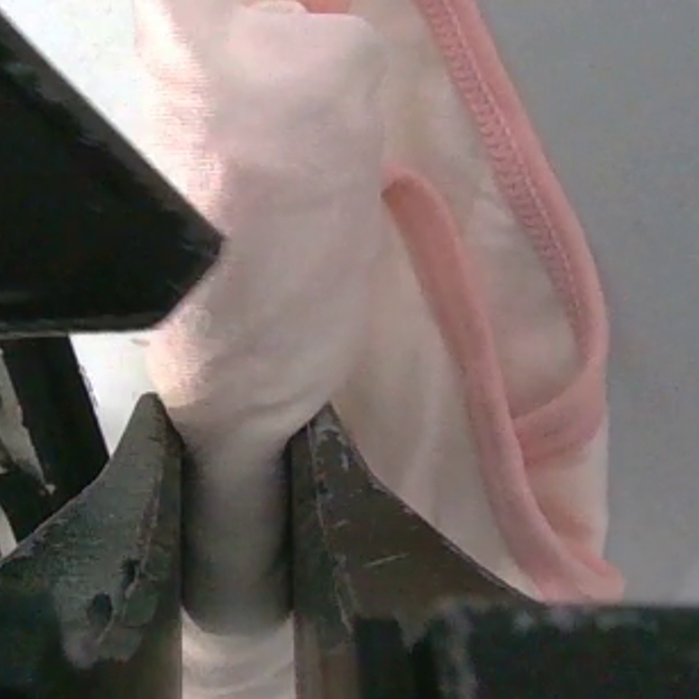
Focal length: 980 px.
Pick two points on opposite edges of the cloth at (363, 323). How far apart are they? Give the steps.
True span: about 6.0 cm
Edges: (151, 345), (602, 300)
Span in the image = sqrt((602 - 151)^2 + (345 - 300)^2) = 453 px
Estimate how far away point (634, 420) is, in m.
0.132
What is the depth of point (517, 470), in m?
0.142
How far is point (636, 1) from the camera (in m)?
0.116
